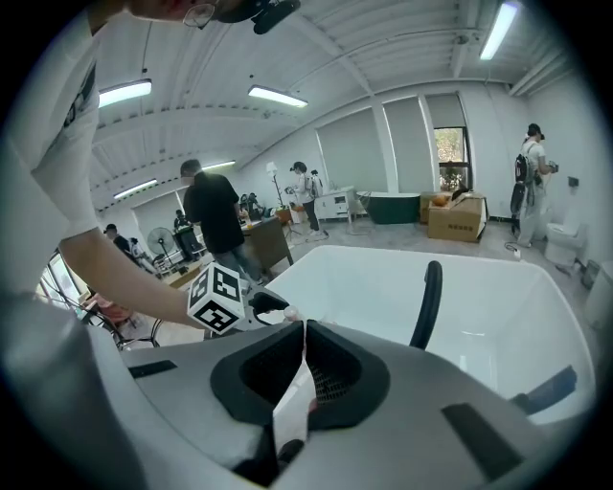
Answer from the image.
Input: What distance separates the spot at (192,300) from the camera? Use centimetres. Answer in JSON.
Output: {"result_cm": 18}
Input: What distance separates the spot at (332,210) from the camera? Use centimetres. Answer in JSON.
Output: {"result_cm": 351}
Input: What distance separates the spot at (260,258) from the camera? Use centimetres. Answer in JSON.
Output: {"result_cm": 175}
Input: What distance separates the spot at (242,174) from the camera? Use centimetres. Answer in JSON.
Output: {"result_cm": 522}
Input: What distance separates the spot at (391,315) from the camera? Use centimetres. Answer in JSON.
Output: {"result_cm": 81}
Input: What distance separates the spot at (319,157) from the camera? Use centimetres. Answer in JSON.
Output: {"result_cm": 356}
